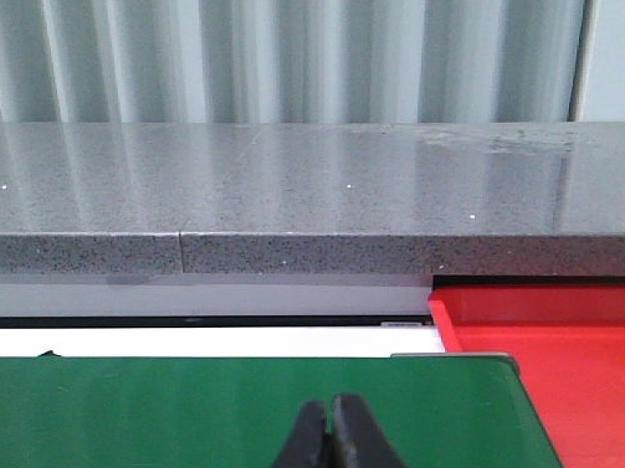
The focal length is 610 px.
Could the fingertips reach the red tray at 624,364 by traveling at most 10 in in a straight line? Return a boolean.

false

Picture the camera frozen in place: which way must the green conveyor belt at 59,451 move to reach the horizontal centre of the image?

right

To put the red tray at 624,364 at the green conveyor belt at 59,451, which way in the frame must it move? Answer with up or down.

down

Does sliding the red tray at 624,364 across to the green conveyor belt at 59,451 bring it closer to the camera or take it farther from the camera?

closer

